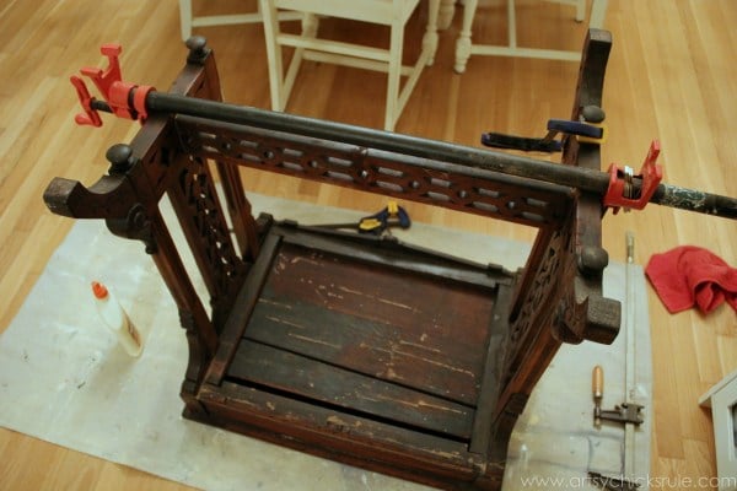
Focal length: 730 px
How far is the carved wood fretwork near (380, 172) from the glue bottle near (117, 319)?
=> Around 0.61m.
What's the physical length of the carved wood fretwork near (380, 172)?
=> Around 0.57m.
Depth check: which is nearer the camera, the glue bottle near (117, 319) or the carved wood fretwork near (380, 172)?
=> The carved wood fretwork.
